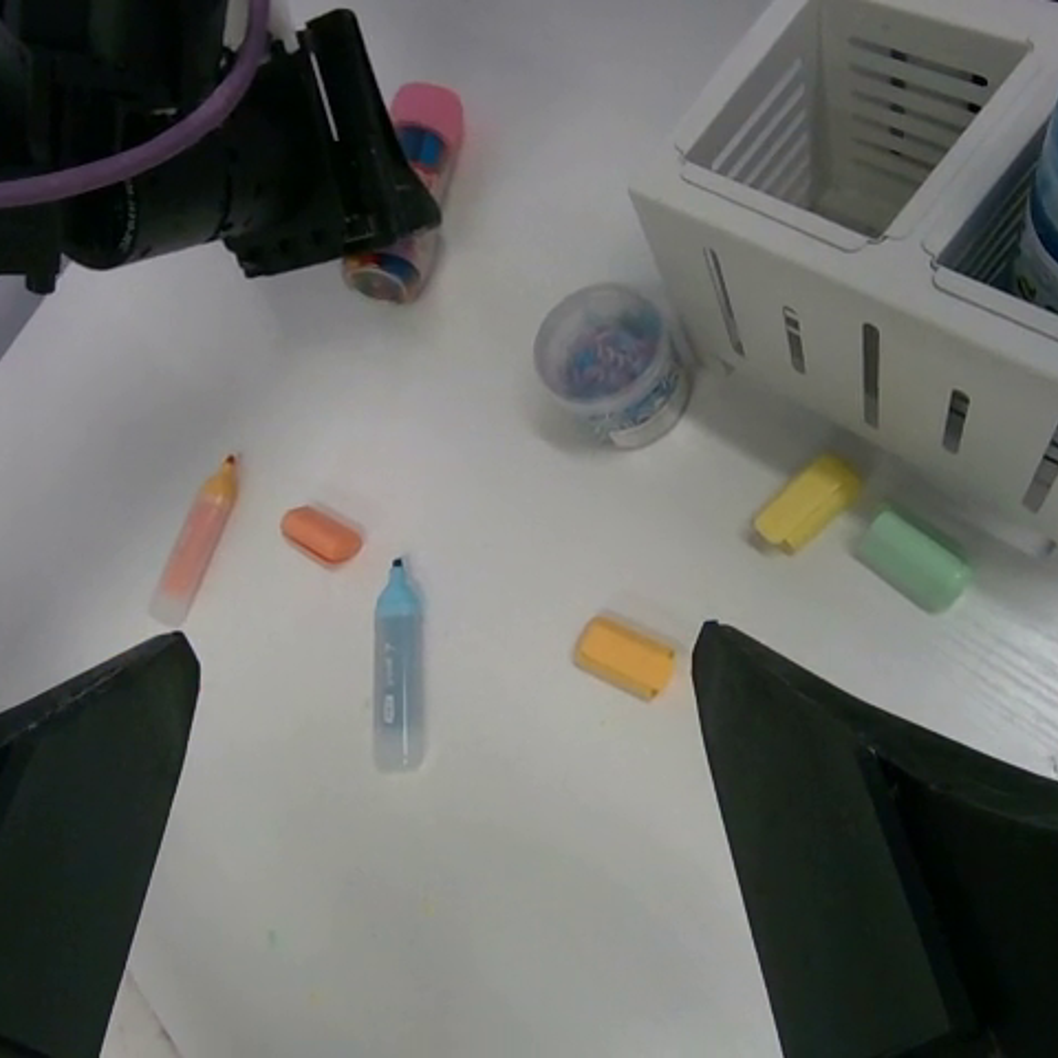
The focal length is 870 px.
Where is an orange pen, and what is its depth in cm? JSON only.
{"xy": [208, 519], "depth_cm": 50.0}
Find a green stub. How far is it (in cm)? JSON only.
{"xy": [902, 552], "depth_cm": 33.2}
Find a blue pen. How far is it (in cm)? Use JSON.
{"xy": [397, 728], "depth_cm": 41.0}
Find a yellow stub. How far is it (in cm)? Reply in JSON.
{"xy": [613, 651], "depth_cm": 37.3}
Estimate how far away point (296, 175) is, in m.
0.372
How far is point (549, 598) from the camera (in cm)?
40.8
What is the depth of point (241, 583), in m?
0.489
